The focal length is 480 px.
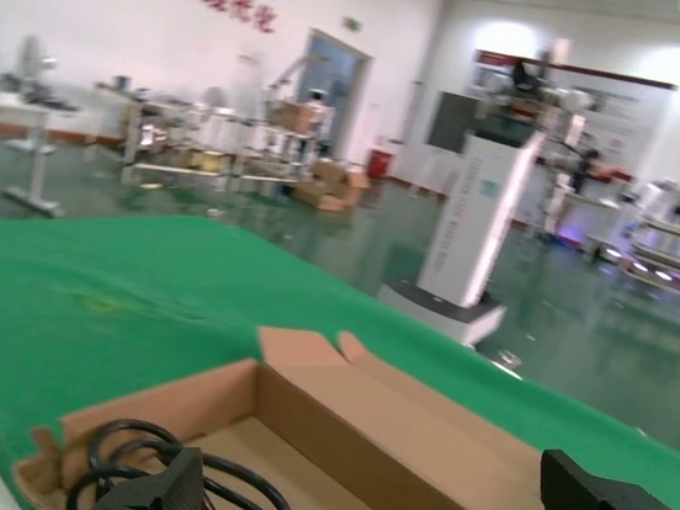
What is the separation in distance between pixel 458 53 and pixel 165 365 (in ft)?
23.706

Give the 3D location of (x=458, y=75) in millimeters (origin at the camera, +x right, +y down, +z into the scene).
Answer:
(1669, -2522, 6807)

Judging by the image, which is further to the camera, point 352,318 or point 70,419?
point 352,318

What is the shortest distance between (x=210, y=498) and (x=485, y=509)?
0.201 meters

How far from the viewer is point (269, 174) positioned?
18.118 feet

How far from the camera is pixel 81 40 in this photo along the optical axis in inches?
160.28

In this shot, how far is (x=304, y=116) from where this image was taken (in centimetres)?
520.0

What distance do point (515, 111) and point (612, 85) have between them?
4.479 meters

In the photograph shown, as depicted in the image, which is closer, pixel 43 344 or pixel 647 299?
pixel 43 344

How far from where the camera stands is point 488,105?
2.509 m

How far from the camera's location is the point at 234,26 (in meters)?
4.957

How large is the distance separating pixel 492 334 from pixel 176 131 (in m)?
3.355

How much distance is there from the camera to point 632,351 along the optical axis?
338.0 centimetres

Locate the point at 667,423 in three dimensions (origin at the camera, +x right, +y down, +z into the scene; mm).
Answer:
(1719, 884, 2517)

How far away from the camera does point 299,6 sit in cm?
537.8

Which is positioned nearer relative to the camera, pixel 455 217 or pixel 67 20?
pixel 455 217

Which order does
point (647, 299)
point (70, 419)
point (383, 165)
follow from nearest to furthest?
point (70, 419), point (647, 299), point (383, 165)

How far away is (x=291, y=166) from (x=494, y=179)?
358.8 cm

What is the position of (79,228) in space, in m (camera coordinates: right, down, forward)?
(-0.415, -0.042, 0.759)

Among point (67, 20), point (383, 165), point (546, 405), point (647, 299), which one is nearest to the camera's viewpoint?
point (546, 405)

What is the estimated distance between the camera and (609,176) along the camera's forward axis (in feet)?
19.257

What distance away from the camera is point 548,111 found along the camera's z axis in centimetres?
239.0

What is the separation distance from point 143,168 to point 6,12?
5.058 feet
